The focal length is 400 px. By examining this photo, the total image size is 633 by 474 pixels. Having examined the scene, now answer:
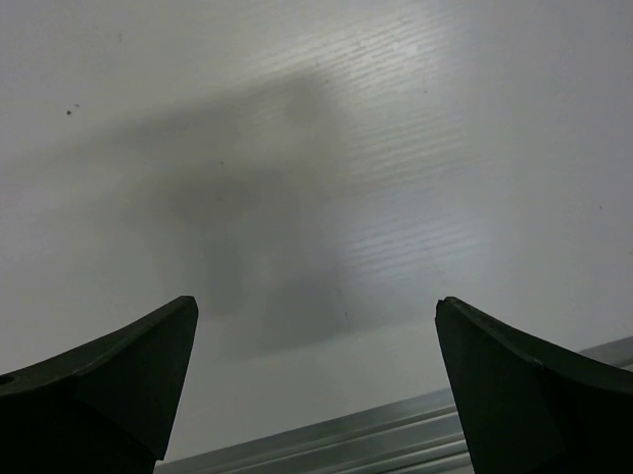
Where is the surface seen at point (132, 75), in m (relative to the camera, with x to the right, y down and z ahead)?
(-0.092, -0.081, 0.202)

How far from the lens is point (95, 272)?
235 mm

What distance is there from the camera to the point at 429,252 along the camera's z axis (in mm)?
235

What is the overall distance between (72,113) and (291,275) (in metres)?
0.14

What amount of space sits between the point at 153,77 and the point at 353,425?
0.810 feet

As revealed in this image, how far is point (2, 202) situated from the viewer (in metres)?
0.22

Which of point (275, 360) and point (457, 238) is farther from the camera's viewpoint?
point (275, 360)

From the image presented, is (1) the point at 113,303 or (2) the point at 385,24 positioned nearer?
(2) the point at 385,24

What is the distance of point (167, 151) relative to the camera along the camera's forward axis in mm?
214

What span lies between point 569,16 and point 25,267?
1.060 feet

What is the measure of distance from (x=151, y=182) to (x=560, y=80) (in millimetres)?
223

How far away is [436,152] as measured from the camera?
8.52 inches

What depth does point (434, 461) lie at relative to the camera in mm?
286

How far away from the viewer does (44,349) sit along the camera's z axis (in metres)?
0.25

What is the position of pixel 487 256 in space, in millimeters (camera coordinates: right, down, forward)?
(102, 12, 236)

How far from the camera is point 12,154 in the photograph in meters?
0.21

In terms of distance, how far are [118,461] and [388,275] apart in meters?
0.17

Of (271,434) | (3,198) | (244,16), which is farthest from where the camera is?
(271,434)

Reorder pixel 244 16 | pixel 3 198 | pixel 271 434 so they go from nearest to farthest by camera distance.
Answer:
1. pixel 244 16
2. pixel 3 198
3. pixel 271 434

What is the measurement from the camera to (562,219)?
0.753 ft

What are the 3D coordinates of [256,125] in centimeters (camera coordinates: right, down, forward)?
(-3.1, -5.8, 21.1)

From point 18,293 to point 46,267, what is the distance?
2.6 centimetres

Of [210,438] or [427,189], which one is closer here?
[427,189]
